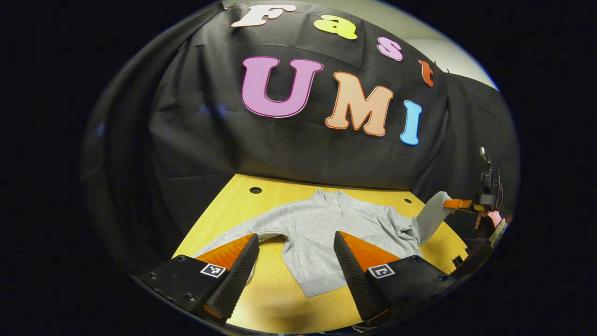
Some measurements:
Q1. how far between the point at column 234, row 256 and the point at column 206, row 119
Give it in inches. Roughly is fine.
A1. Around 26 inches, point to point.

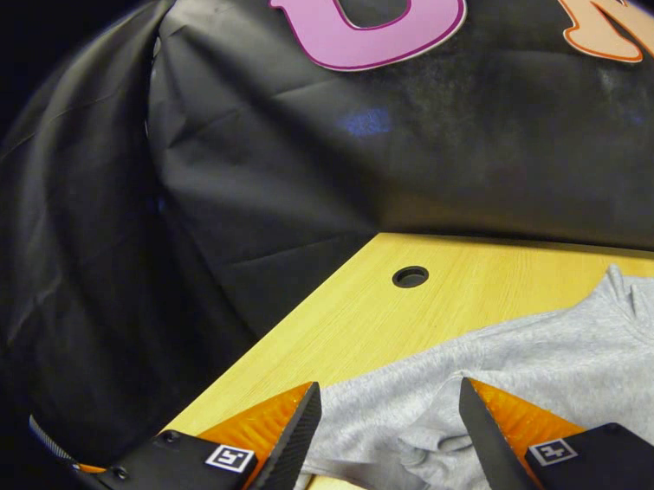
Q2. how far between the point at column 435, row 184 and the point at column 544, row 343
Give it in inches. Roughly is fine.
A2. Around 12 inches, point to point.

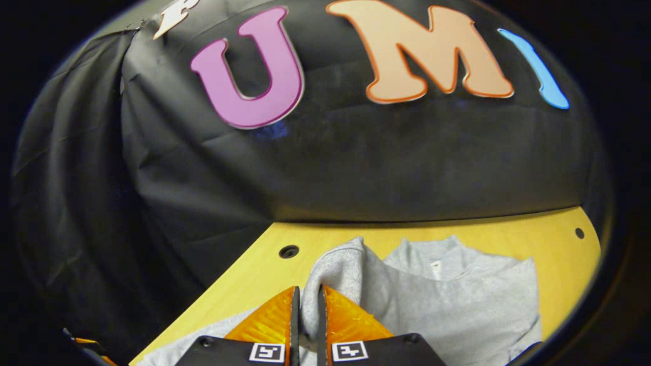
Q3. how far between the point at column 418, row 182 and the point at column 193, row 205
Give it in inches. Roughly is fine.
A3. Around 25 inches, point to point.

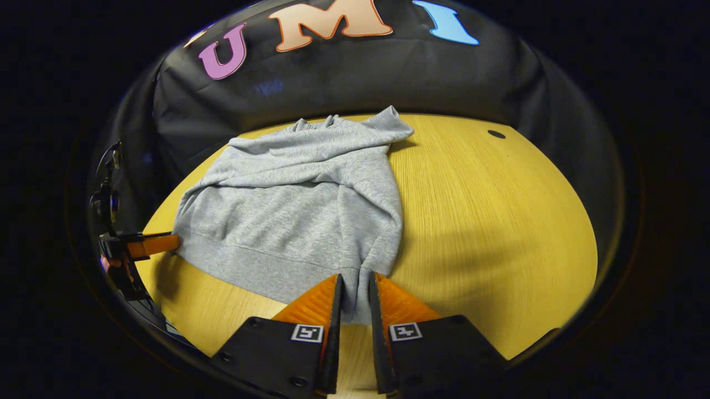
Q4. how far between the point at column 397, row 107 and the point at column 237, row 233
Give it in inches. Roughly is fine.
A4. Around 23 inches, point to point.

